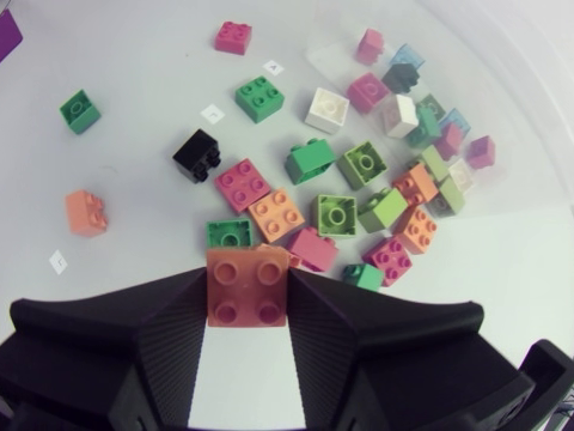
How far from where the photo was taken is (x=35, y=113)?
0.628 ft

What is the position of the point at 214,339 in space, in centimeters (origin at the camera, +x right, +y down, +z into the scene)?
(-5.4, 9.8, 19.3)

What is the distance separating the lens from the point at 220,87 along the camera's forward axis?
0.772 ft

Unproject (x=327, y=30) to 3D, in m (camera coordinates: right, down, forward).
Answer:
(0.042, -0.164, 0.203)

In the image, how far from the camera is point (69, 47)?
0.700ft

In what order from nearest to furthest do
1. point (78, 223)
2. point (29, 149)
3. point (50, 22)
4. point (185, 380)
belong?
point (185, 380) < point (78, 223) < point (29, 149) < point (50, 22)

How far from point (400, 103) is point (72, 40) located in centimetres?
39.6

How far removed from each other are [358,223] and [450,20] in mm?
176

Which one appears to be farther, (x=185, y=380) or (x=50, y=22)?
(x=50, y=22)

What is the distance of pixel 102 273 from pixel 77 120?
141 mm

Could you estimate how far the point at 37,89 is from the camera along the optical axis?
0.643ft

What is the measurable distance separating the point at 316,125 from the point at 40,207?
0.277 meters

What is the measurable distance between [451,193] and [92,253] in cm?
31.4

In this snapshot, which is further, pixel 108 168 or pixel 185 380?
pixel 108 168

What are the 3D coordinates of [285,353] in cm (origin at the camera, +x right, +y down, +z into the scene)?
(0.1, 11.2, 20.1)

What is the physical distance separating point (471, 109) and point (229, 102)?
0.671 feet

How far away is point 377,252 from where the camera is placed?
21.2 cm

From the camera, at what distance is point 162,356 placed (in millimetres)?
49

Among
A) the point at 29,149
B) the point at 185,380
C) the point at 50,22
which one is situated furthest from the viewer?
the point at 50,22

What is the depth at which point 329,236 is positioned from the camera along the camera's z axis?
0.662 ft

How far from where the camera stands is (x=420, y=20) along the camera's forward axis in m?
0.123

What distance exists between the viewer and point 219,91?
234 millimetres

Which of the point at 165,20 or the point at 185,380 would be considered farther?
the point at 165,20
